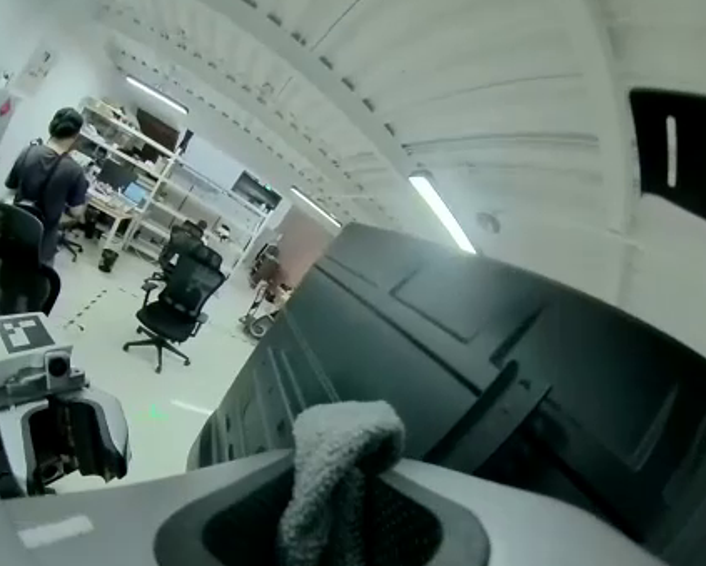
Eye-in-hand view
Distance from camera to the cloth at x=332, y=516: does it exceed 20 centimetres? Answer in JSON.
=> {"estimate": false}
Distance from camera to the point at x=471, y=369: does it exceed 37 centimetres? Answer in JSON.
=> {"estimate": false}
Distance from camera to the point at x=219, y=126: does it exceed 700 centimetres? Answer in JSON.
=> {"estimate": false}
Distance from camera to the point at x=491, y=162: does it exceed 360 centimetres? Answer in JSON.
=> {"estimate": false}
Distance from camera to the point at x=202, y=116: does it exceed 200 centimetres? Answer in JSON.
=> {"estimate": true}
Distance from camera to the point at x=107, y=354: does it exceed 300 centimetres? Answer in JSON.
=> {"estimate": false}
